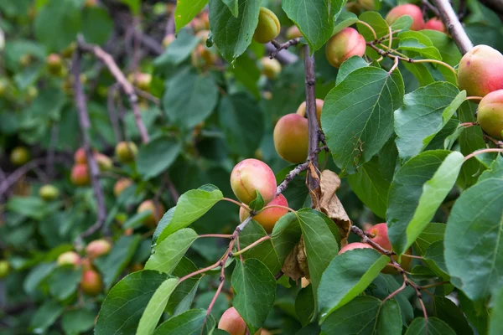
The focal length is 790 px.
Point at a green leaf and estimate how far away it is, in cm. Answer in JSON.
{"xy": [360, 115], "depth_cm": 59.3}
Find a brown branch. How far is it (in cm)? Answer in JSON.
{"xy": [87, 148], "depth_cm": 118.6}
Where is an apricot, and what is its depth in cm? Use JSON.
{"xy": [292, 138], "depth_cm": 64.6}
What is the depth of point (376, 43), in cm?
66.2
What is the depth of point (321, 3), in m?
0.590
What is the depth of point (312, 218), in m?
0.559
